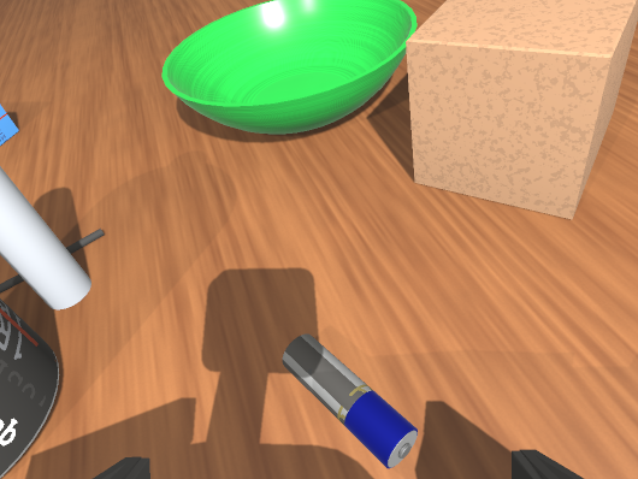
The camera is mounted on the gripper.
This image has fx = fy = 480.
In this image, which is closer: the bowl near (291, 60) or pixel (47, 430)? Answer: pixel (47, 430)
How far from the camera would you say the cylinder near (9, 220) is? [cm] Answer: roughly 18.7cm
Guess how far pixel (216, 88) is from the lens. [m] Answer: roughly 0.318m
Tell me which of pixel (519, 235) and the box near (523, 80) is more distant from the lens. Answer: pixel (519, 235)
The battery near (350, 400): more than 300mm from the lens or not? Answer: no
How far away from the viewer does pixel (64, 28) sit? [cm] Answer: roughly 53.3cm
